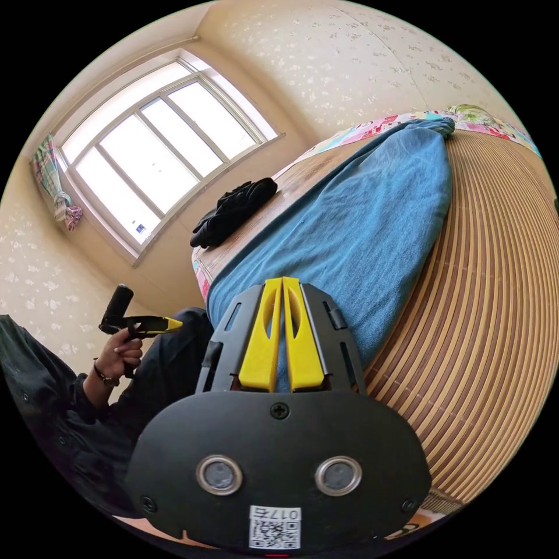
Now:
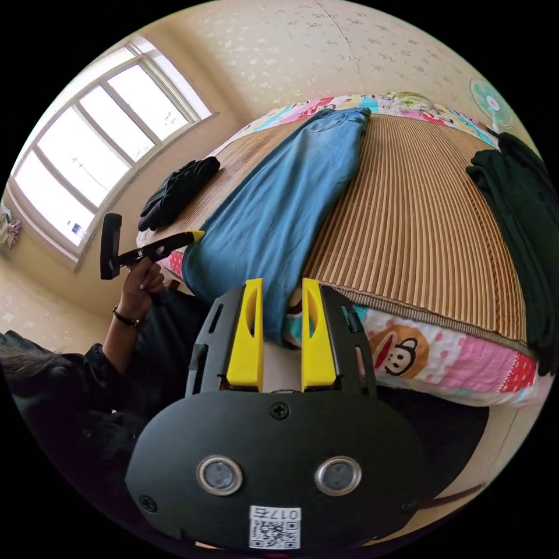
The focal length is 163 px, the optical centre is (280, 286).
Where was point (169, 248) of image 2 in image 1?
moved
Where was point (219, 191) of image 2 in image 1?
[268, 217]
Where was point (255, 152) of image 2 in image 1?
[314, 173]
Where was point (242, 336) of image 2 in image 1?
moved
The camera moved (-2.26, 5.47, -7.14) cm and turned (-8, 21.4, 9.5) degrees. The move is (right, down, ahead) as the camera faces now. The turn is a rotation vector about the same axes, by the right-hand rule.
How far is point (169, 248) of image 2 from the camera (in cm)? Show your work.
In image 1: it moved, so can't triangulate
Depth by eye ~ 22.3 cm
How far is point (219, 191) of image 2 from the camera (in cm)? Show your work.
In image 1: (268, 217)
Lens distortion: too large to triangulate
Depth by eye ~ 35.8 cm
